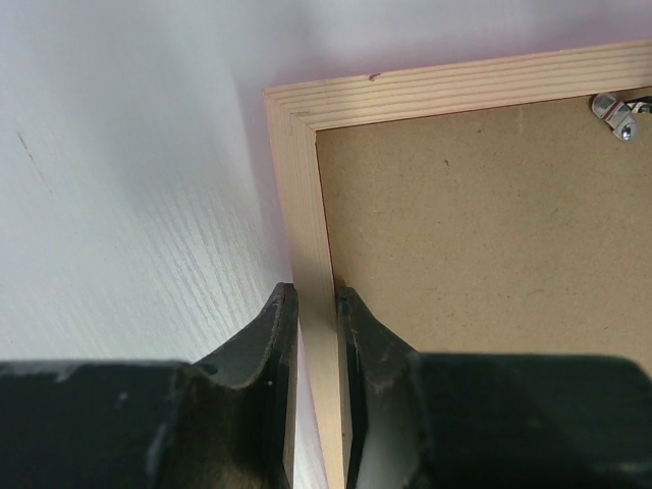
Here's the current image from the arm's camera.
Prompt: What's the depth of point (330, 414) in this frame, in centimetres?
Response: It's about 15.9 centimetres away.

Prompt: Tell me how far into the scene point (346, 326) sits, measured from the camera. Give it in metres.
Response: About 0.103 metres.

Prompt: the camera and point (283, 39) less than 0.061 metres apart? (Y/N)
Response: N

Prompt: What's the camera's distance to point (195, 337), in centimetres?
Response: It's 16.0 centimetres away.

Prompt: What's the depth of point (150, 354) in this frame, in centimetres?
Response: Roughly 16.0 centimetres from the viewpoint.

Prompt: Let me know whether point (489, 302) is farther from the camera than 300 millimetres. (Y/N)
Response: N

